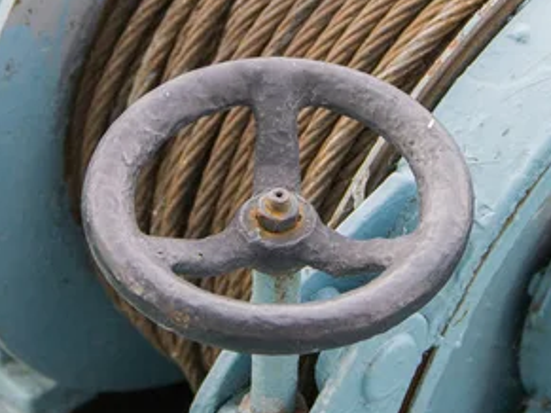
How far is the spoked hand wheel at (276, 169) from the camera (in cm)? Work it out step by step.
Edges: (80, 205), (472, 205)
Actual size ≈ 34.6 cm
Size in pixels = 472 - 80 = 392 px
Focal length ≈ 1530 px
Distance from the camera = focal length · actual size / size in pixels = 1530 · 34.6 / 392 = 135.0 cm
